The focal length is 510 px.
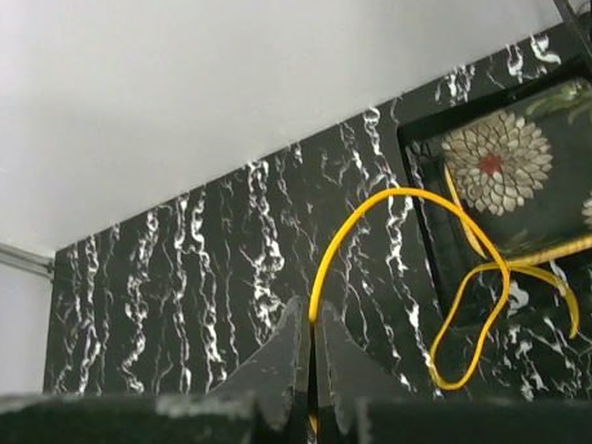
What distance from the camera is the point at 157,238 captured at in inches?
36.77

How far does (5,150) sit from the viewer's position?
2.574 ft

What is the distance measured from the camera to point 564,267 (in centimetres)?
57.1

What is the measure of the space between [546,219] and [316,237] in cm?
32.3

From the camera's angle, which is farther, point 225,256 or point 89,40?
point 225,256

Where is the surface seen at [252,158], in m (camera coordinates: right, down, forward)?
(-0.074, -0.108, 0.884)

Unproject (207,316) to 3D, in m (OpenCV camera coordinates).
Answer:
(-0.141, 0.151, 0.808)

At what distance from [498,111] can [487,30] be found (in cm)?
13.8

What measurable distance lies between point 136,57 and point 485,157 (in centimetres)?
46.1

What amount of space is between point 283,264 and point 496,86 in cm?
39.9

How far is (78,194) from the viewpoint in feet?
2.98

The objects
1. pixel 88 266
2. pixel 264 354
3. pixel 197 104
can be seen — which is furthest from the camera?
pixel 88 266

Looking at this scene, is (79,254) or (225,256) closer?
(225,256)

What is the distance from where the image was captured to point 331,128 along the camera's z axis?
2.707ft

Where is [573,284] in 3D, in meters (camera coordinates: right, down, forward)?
(0.316, 0.071, 0.559)

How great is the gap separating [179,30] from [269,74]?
13.8 centimetres

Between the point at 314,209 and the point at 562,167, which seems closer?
the point at 562,167

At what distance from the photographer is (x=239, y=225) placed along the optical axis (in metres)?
0.85

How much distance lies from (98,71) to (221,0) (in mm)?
193

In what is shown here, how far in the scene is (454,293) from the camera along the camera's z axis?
624 millimetres

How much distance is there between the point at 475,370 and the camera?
0.58 metres

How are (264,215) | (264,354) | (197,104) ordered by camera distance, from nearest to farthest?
(264,354)
(197,104)
(264,215)

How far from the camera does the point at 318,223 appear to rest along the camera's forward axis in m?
0.77
